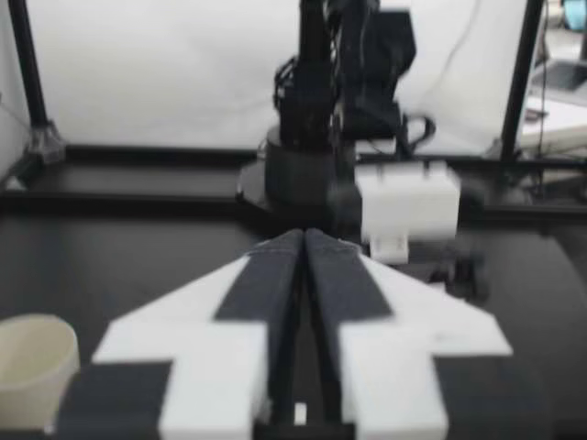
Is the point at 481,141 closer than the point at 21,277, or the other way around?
the point at 21,277

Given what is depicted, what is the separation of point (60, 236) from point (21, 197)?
0.097 m

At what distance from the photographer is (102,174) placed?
832 mm

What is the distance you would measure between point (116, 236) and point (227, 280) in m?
0.647

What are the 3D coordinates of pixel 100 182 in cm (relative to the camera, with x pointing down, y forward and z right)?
(-4.7, 81.0, -29.3)

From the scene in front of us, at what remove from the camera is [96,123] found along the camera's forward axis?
3.072ft

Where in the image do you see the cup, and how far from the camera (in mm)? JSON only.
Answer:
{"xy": [32, 367], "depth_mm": 460}

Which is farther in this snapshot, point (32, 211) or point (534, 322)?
point (32, 211)

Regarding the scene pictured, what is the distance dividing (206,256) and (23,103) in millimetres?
394

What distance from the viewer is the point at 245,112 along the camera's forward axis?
993 millimetres

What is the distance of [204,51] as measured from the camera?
0.922 meters

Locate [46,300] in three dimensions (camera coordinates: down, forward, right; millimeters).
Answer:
(84, 585, -266)

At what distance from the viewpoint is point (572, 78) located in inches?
51.67

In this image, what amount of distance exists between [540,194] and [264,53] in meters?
0.473

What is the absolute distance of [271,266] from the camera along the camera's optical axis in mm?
92

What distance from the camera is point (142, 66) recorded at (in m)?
0.915

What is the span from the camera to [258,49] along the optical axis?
3.054 ft

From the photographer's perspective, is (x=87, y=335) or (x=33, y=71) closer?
(x=87, y=335)
